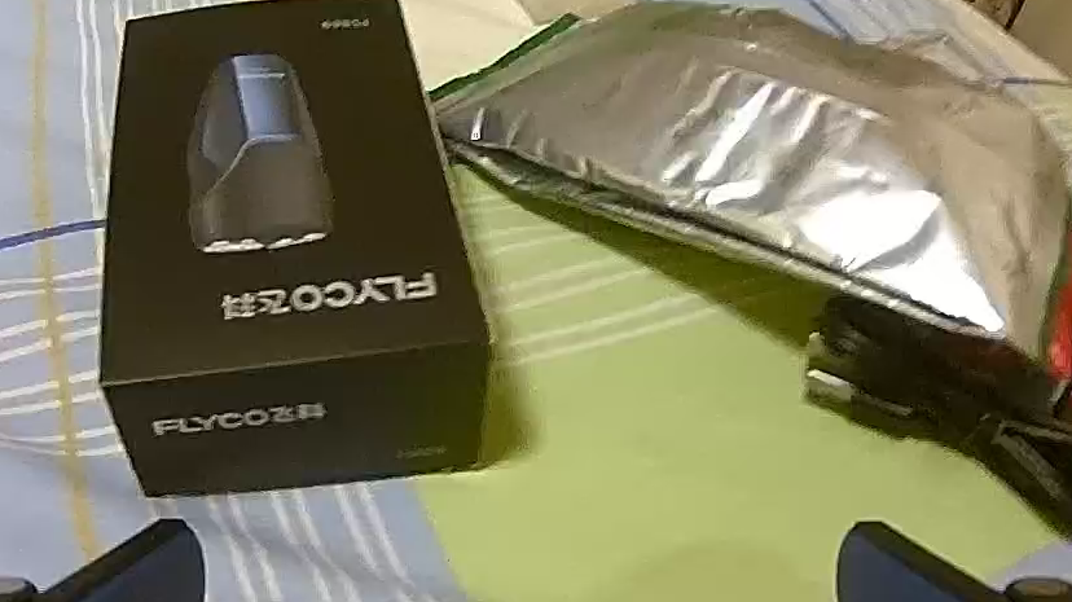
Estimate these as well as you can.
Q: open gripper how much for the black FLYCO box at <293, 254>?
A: approx. 7.7cm
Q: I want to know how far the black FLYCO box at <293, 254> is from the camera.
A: approx. 19.7cm
